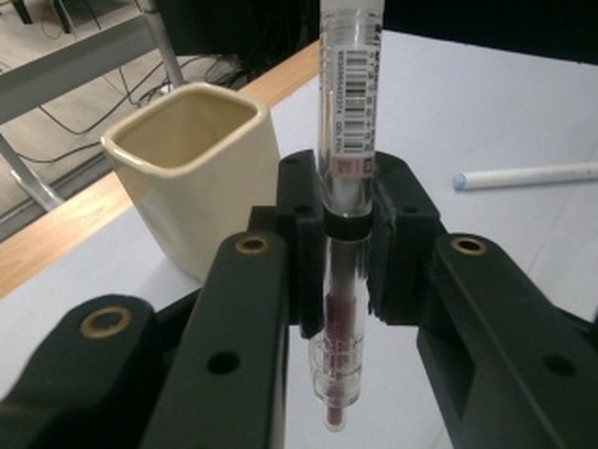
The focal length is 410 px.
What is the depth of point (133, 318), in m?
0.064
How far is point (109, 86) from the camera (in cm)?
208.0
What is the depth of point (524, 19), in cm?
90.7
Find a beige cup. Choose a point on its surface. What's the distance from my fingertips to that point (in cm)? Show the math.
Where the fingertips would meet: pixel (328, 206), depth ≈ 10.8 cm
Beige cup: pixel (174, 176), depth ≈ 20.2 cm
Ahead = object depth − fingertip depth = 20.2 − 10.8 = 9.4 cm
Right of the fingertips ≈ -7.2 cm
Down from the fingertips ≈ -1.9 cm
Distance = √(ahead² + right² + down²) = √(9.4² + (-7.2)² + (-1.9)²) = 12.0 cm
